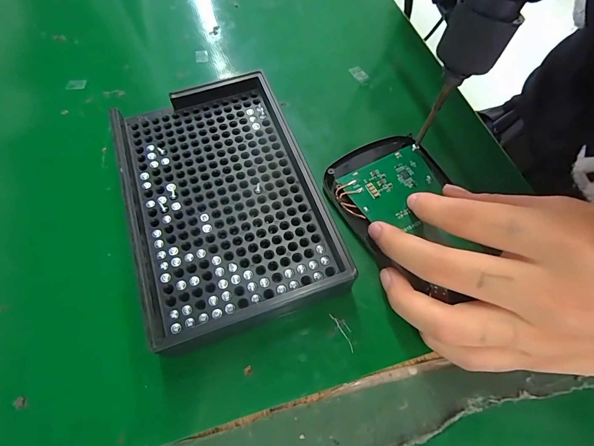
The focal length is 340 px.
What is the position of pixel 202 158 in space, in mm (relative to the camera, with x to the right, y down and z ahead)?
(-52, -35, 184)

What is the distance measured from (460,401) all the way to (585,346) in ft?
0.17

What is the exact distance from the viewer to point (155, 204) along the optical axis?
0.17 metres

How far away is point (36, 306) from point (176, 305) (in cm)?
7.7

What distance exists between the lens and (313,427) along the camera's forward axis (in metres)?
0.14

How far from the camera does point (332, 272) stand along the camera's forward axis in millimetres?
156

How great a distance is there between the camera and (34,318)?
163 millimetres

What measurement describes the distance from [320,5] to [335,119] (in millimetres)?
122

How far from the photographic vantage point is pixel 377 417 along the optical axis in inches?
5.56

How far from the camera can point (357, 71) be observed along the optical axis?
0.23 m

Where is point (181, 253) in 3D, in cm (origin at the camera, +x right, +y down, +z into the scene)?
(-5.5, 1.5, 16.0)

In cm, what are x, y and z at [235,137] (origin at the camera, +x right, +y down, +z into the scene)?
(-3.5, -4.8, 19.0)

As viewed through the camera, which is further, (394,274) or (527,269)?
(394,274)

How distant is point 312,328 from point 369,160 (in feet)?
0.33

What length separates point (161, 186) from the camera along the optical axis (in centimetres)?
17.6

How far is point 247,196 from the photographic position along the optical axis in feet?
0.57

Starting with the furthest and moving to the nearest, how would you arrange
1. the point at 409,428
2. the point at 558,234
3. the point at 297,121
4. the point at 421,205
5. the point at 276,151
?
the point at 297,121 > the point at 276,151 > the point at 421,205 > the point at 409,428 > the point at 558,234

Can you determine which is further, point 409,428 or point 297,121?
point 297,121

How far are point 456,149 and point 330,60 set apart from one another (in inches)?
4.30

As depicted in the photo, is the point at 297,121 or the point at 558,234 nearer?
the point at 558,234

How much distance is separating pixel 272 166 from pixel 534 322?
0.13 meters

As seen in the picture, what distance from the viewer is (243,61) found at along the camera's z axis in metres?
0.24

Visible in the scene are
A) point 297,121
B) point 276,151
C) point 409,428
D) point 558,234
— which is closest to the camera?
point 558,234
